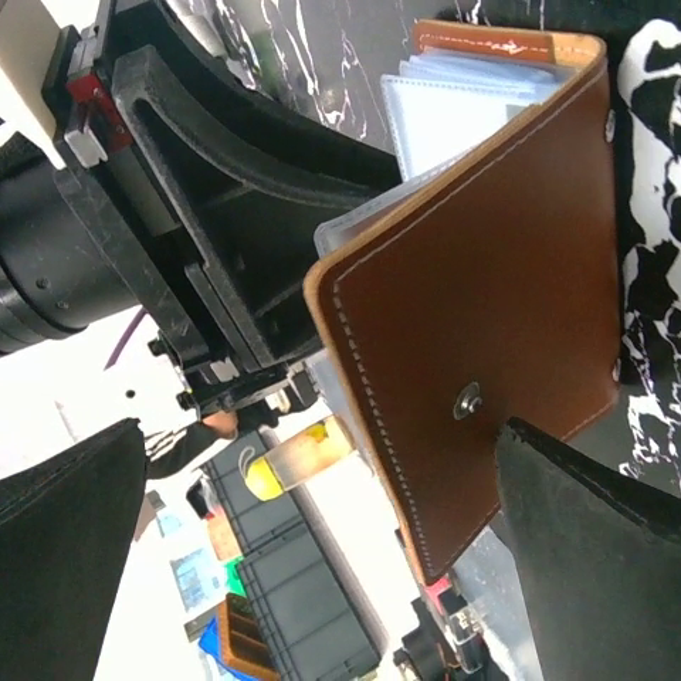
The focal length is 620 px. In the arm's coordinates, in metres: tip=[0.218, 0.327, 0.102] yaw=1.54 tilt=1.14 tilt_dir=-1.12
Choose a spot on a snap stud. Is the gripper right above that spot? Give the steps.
Snap stud: pixel (468, 402)
Spot straight below the gripper: (604, 273)
Error right in the image ≈ 0.013 m, ignoring height (the point only appears left of the landing spot because of the viewpoint)
Error up in the image ≈ 0.015 m, ignoring height (the point only appears below the landing spot because of the viewpoint)
Image right, in the arm's axes = (cos(yaw), sin(yaw)) = (cos(1.54), sin(1.54)) = (0.031, 1.000)
Image up, in the arm's axes = (-sin(yaw), cos(yaw)) = (-1.000, 0.031)
Move = error right · image right + error up · image up = 0.013 · (0.031, 1.000) + 0.015 · (-1.000, 0.031) = (-0.015, 0.013) m
Target = tip + move = (0.218, 0.327) + (-0.015, 0.013) = (0.203, 0.340) m
Distance to move = √((-0.015)² + 0.013²) = 0.01985 m
Lined up (within 0.02 m)? 0.01985 < 0.02, so yes
